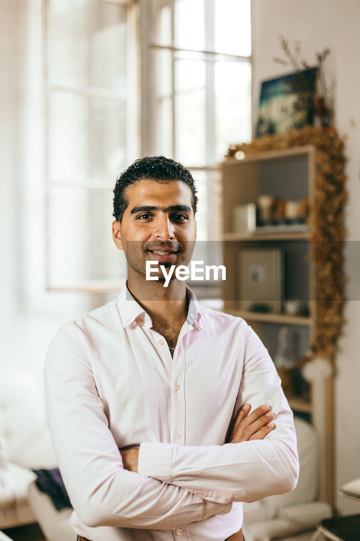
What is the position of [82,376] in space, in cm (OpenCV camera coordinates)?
(-18, 20, 106)

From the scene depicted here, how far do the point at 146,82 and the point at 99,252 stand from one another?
3.12 ft

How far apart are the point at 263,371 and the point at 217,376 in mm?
105

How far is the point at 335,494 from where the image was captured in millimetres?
2504

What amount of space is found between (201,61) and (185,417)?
86.2 inches

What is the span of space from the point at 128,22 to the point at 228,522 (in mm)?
2757

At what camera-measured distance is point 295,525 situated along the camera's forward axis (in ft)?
6.98

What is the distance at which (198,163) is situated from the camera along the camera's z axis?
292cm

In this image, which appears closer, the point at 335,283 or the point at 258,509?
the point at 258,509

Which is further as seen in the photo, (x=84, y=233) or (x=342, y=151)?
(x=84, y=233)

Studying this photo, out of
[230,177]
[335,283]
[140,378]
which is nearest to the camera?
[140,378]

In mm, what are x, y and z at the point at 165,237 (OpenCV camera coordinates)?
(-27, -60, 1025)

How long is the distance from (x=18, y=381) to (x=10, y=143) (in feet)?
4.03

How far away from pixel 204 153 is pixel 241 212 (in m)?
0.39

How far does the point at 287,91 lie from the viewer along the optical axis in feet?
8.66

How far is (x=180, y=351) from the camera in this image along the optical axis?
1.14m

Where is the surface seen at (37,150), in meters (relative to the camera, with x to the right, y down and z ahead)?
(-0.77, -0.65, 3.00)

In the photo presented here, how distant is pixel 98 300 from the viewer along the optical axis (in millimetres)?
3254

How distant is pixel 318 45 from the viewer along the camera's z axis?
2615mm

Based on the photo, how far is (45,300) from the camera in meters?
3.05

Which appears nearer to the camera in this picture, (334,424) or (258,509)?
(258,509)

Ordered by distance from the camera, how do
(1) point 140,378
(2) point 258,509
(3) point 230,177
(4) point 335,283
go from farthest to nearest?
1. (3) point 230,177
2. (4) point 335,283
3. (2) point 258,509
4. (1) point 140,378

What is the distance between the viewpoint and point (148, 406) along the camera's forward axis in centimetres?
107
